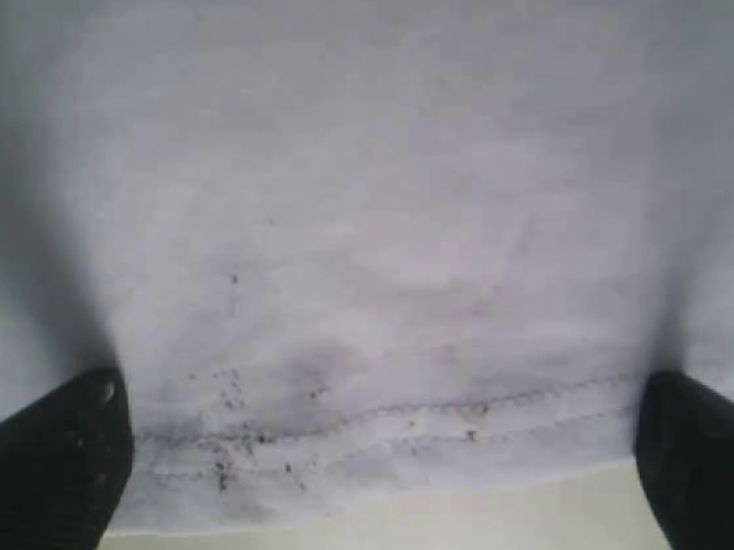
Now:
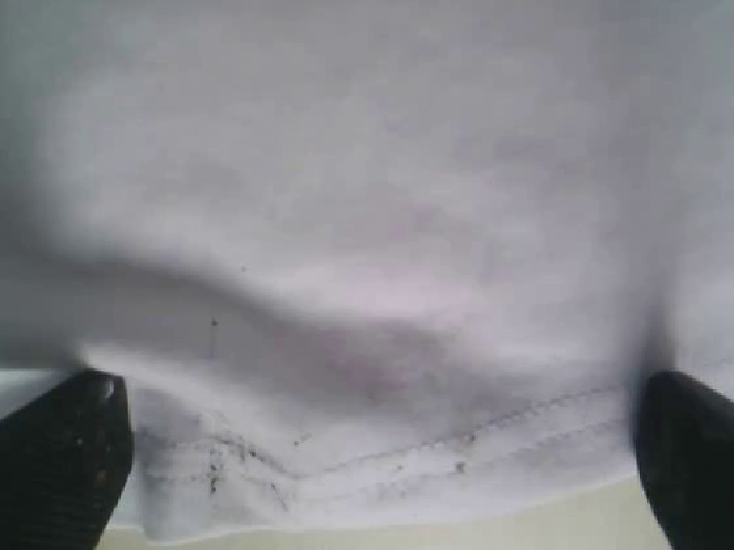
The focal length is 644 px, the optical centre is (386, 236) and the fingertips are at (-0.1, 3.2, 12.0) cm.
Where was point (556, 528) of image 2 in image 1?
[563, 504]
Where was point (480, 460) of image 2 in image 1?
[492, 431]
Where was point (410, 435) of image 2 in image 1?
[424, 395]
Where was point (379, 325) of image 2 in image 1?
[402, 291]
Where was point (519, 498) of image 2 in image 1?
[530, 473]
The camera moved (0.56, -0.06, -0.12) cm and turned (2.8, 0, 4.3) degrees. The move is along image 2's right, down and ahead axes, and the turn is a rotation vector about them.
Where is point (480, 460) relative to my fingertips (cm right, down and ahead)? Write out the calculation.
Match in image 1: (492, 431)
Lens distortion: small
Corrected for the turn = (492, 431) rotated by (-2.8, 0, -4.3) degrees = (509, 457)
Shift in x = 509 - 480 = 29 px
Pixels from centre = 509 - 386 = 123 px
Depth = (focal length * move right - pixels from centre * move ahead) / shift = (644 * 0.56 - 123 * (-0.12)) / 29 = (360.64 - (-14.76)) / 29 = 375.4 / 29 = 12.9 cm
Right of the camera = (x - centre x) * depth / focal length = (480 - 386) * 12.9 / 644 = 1.9 cm
Down from the camera = (y - centre y) * depth / focal length = (460 - 236) * 12.9 / 644 = 4.5 cm
From the fingertips = (right, down, depth) - fingertips = (1.9, 4.5, 12.9) - (-0.1, 3.2, 12.0) = (2.0, 1.3, 0.9) cm
Would closing now pinch that exact spot? maybe
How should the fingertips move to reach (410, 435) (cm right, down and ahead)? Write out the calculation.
Match in image 1: (424, 395)
Lens distortion: small
Corrected for the turn = (424, 395) rotated by (-2.8, 0, -4.3) degrees = (438, 425)
Shift in x = 438 - 410 = 28 px
Pixels from centre = 438 - 386 = 52 px
Depth = (focal length * move right - pixels from centre * move ahead) / shift = (644 * 0.56 - 52 * (-0.12)) / 28 = (360.64 - (-6.24)) / 28 = 366.88 / 28 = 13.1 cm
Right of the camera = (x - centre x) * depth / focal length = (410 - 386) * 13.1 / 644 = 0.5 cm
Down from the camera = (y - centre y) * depth / focal length = (435 - 236) * 13.1 / 644 = 4.0 cm
From the fingertips = (right, down, depth) - fingertips = (0.5, 4.0, 13.1) - (-0.1, 3.2, 12.0) = (0.6, 0.8, 1.1) cm
Would closing now pinch that exact spot? maybe
